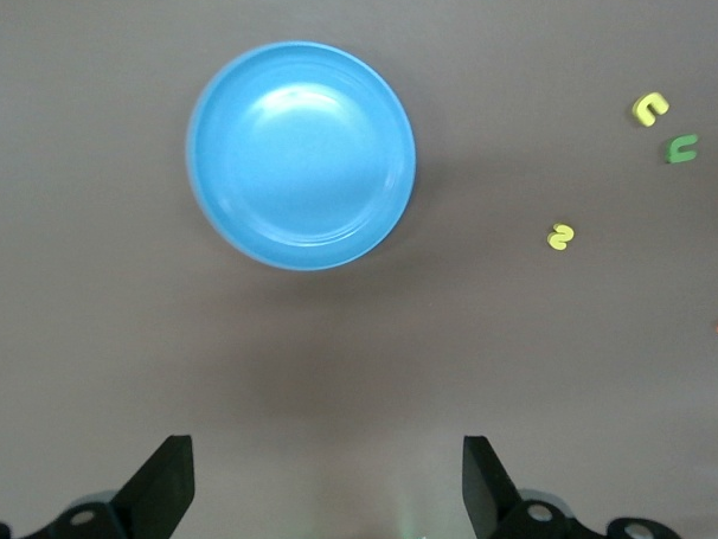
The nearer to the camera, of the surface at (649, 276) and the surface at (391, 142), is the surface at (391, 142).
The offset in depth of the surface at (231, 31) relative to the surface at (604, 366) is -12 centimeters.
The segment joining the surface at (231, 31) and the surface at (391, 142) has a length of 16 centimeters.
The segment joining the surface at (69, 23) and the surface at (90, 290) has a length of 25 centimeters.
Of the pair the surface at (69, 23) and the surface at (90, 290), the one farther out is the surface at (90, 290).
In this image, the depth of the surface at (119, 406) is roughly 52 centimeters.
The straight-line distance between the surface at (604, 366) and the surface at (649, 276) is 11 centimeters.
